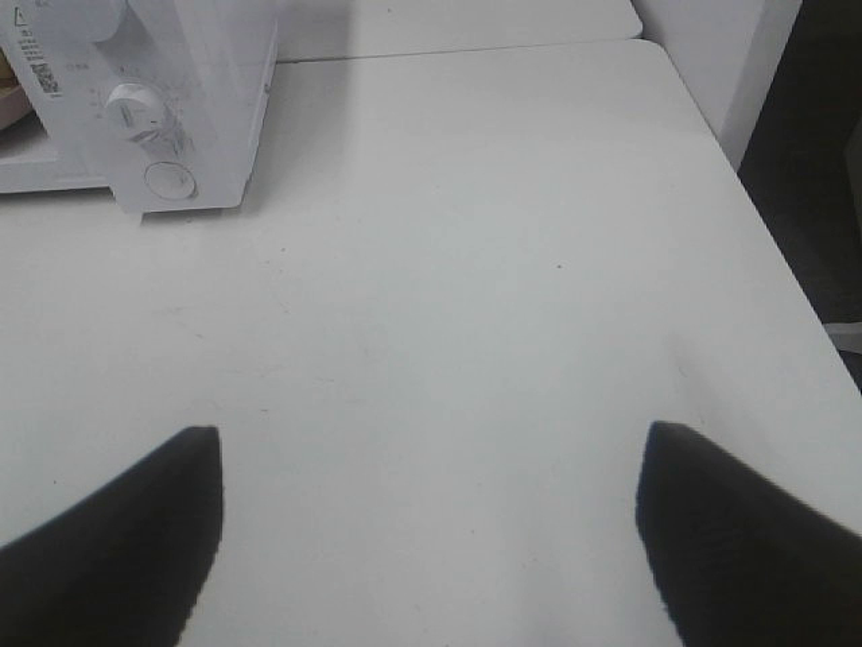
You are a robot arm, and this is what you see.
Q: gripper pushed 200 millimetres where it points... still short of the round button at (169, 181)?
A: Yes
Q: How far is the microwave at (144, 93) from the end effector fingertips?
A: 40.6 centimetres
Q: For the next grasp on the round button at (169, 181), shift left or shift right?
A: Left
